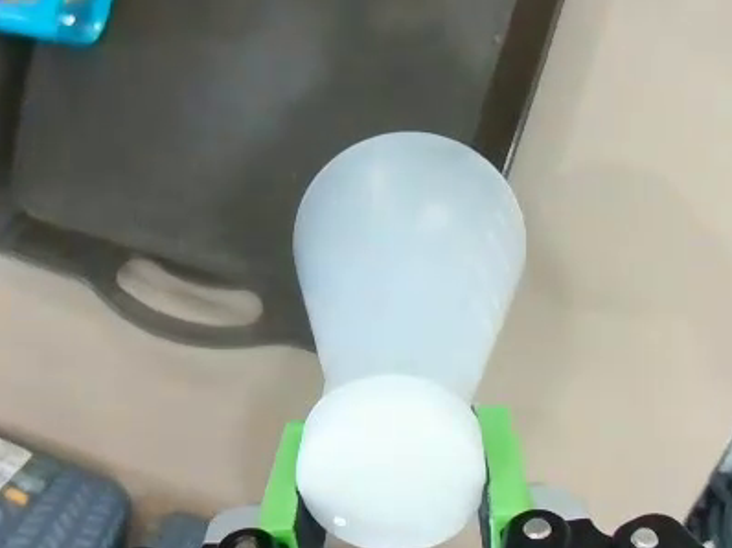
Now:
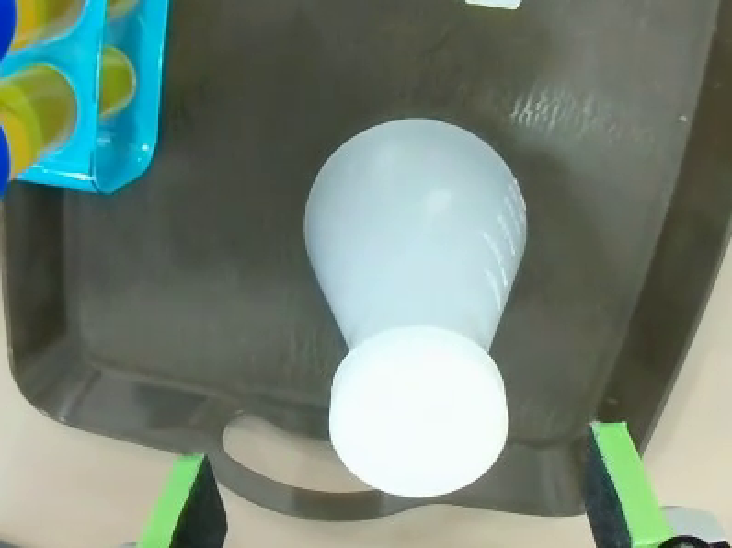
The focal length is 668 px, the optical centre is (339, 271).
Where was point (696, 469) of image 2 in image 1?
[530, 362]
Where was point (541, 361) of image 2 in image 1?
hidden
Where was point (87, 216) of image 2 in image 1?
[46, 84]
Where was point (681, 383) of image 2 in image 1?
hidden
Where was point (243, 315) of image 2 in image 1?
[150, 170]
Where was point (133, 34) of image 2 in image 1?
out of view
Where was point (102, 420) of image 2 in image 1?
[27, 249]
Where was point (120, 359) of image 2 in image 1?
[51, 206]
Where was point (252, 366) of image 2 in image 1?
[152, 216]
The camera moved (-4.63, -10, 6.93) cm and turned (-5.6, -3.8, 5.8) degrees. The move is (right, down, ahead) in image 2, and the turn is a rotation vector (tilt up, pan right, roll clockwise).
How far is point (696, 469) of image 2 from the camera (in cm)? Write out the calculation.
In image 1: (530, 362)
Lens distortion: too large to triangulate
Estimated depth ≈ 30.4 cm
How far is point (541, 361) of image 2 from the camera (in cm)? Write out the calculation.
In image 1: hidden, so can't triangulate
Estimated depth ≈ 28.2 cm
